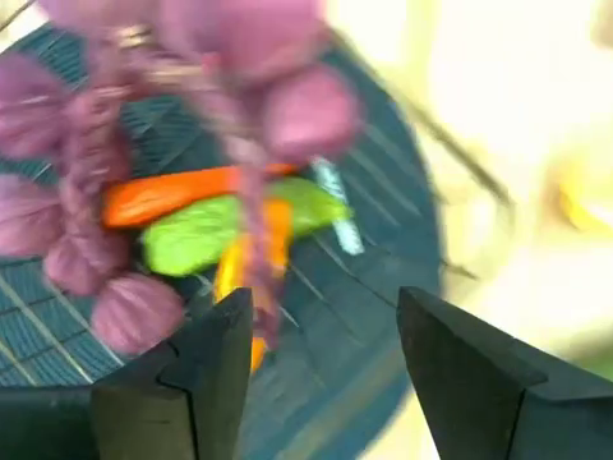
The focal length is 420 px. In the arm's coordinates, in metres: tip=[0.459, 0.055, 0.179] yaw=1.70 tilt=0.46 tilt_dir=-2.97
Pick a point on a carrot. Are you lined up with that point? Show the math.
Carrot: pixel (143, 198)
Spot straight below the gripper: (308, 289)
Gap right in the picture ≈ -0.102 m
Gap up in the picture ≈ 0.055 m
Picture right, in the arm's axes = (cos(yaw), sin(yaw)) = (cos(1.70), sin(1.70)) = (-0.129, 0.992)
Picture up, in the arm's axes = (-sin(yaw), cos(yaw)) = (-0.992, -0.129)
Move = gap right × picture right + gap up × picture up = -0.102 × (-0.129, 0.992) + 0.055 × (-0.992, -0.129) = (-0.041, -0.108) m
Target = tip + move = (0.459, 0.055) + (-0.041, -0.108) = (0.418, -0.053) m
Length of the move = √((-0.041)² + (-0.108)²) = 0.116 m
Lined up (within 0.02 m)? 0.116 ≥ 0.02, so no
